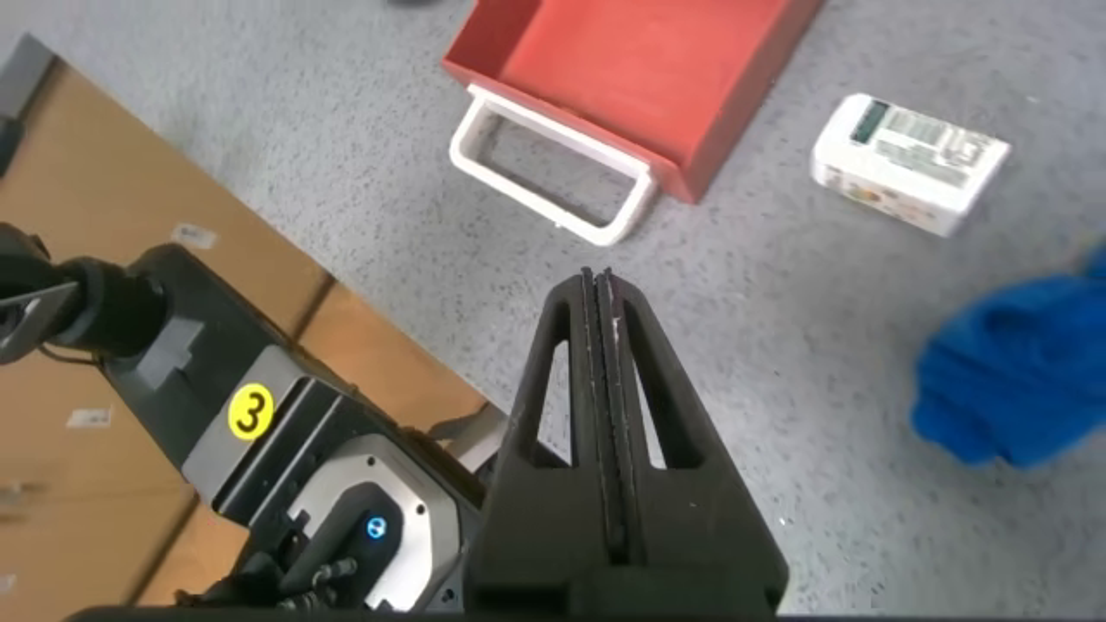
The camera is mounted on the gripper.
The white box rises 4.3 cm from the counter.
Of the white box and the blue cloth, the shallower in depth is the blue cloth.
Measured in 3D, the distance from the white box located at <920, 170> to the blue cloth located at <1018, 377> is 10.8 cm.
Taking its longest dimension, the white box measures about 8.0 cm.
